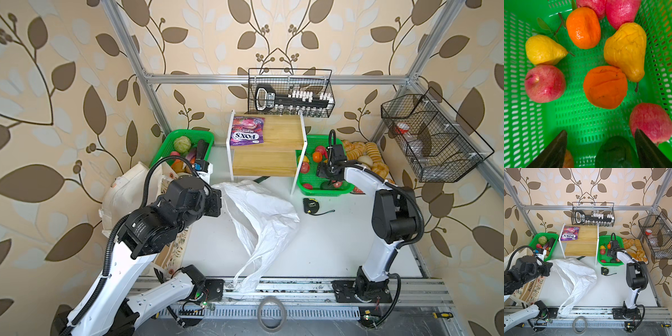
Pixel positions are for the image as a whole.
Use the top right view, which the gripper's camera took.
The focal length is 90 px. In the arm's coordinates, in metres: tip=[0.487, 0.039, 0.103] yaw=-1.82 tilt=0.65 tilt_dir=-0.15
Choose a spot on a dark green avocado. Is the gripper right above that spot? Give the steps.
Dark green avocado: at (616, 151)
Where the gripper would land: (603, 119)
Offset right in the picture ≈ 0.017 m
Offset up in the picture ≈ -0.028 m
Picture right, in the arm's axes = (cos(yaw), sin(yaw)) = (cos(-1.82), sin(-1.82)) = (-0.247, -0.969)
Picture up, in the arm's axes = (-sin(yaw), cos(yaw)) = (0.969, -0.247)
Move = offset right · picture right + offset up · picture up = 0.017 · (-0.247, -0.969) + (-0.028) · (0.969, -0.247) = (-0.031, -0.010) m
Goal = tip + move = (0.487, 0.039) + (-0.031, -0.010) = (0.456, 0.029) m
Distance to move = √((-0.031)² + (-0.010)²) = 0.033 m
Lined up (within 0.02 m)? 0.033 ≥ 0.02, so no
